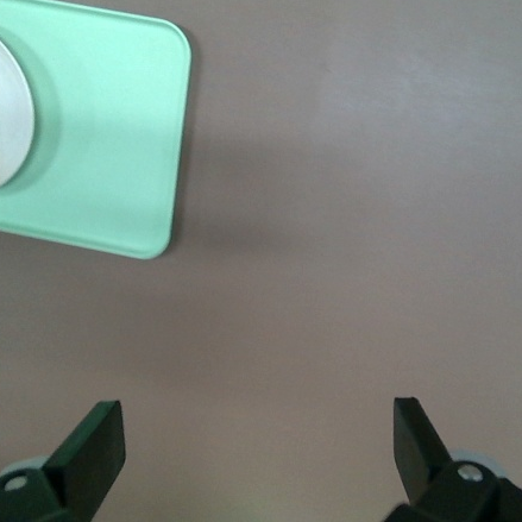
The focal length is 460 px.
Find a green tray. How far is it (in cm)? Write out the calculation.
Position in the image: (105, 70)
Endpoints: (15, 232), (57, 1)
Size in pixels = sqrt((57 - 15)^2 + (232 - 1)^2) = 235 px
Real size: about 27.2 cm
Distance = focal length * real size / size in pixels = 460 * 27.2 / 235 = 53.2 cm
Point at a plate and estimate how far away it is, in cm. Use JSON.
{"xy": [7, 100], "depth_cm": 51.9}
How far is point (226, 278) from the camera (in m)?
0.555
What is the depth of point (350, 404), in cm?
58.2
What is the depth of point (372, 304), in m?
0.547
